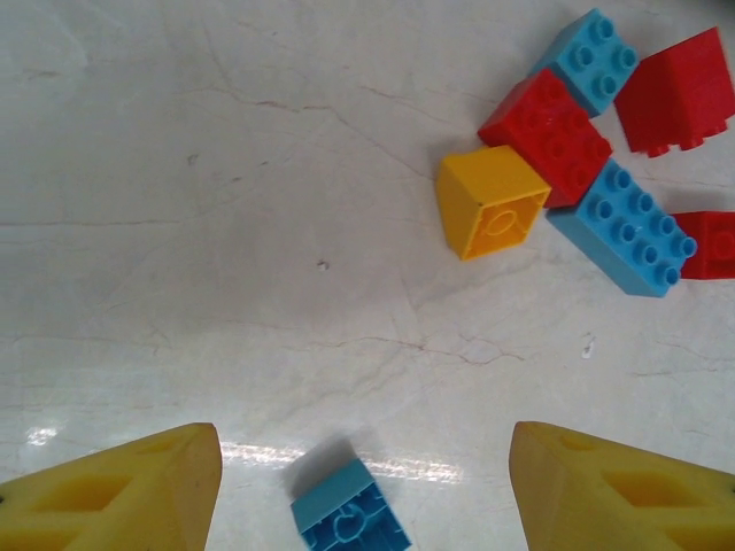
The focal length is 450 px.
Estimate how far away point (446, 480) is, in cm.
19.7
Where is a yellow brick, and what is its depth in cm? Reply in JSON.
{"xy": [490, 195], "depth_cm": 16.3}
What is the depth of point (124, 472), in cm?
7.0
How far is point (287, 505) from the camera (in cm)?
17.6
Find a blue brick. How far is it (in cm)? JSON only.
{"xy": [618, 226], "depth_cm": 19.0}
